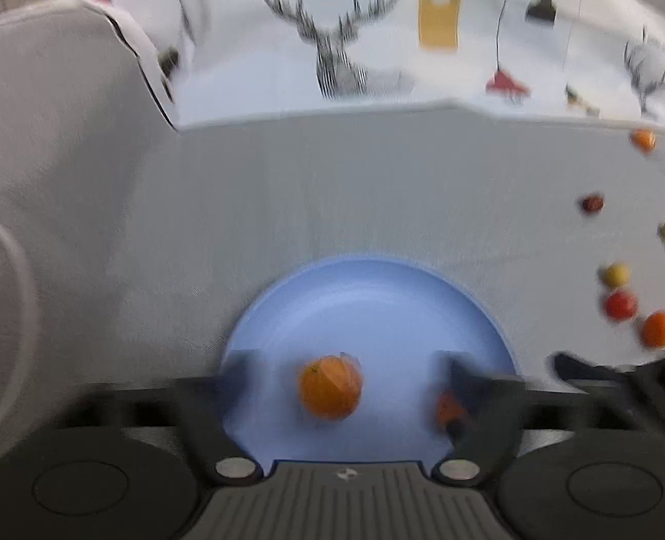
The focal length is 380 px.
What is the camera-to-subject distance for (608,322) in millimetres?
283

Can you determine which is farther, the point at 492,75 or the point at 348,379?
the point at 492,75

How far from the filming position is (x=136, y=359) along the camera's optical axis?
0.22 m

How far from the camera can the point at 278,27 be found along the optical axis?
0.40m

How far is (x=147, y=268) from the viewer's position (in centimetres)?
25.7

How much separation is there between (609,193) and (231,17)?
50.9 centimetres

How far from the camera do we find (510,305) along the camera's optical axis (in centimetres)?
28.8

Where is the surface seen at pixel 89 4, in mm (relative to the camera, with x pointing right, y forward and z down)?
(-213, 215, -226)

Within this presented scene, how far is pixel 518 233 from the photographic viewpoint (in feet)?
1.07

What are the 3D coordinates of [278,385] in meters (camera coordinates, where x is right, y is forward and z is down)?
(-0.035, 0.232, 0.073)

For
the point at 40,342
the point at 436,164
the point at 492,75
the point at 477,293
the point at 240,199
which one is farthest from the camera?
the point at 492,75

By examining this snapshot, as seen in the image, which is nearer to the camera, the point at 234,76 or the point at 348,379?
the point at 348,379

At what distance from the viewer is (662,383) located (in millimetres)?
128

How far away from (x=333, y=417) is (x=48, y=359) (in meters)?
0.17

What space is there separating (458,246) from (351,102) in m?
0.21

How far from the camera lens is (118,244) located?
0.806 ft

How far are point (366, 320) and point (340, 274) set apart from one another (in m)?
0.04

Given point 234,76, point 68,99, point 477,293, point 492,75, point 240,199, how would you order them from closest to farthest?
1. point 68,99
2. point 477,293
3. point 240,199
4. point 234,76
5. point 492,75

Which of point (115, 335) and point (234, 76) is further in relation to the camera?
point (234, 76)

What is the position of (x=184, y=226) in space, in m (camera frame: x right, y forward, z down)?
(-0.120, 0.291, -0.035)

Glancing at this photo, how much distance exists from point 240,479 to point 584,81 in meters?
0.70

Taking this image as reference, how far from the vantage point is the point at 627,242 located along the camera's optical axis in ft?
1.11

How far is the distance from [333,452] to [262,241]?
0.17 metres
